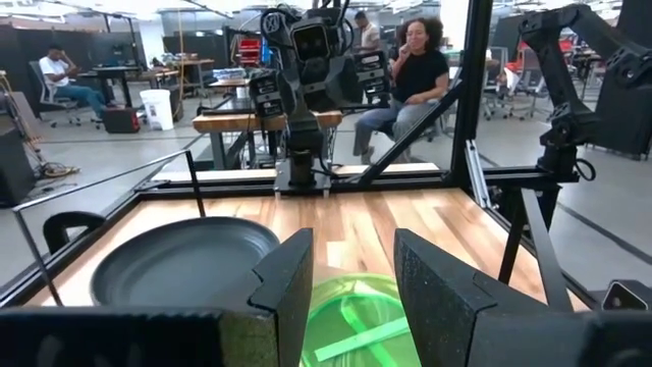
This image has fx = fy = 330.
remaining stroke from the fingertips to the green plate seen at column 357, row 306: 19.7 centimeters
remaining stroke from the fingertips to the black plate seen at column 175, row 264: 27.1 centimeters
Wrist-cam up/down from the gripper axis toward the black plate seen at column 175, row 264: Down
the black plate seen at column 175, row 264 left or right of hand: Left
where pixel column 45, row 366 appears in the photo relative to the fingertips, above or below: Below
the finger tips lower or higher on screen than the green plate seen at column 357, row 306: Higher
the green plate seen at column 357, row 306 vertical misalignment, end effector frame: Down: 19.0 centimeters
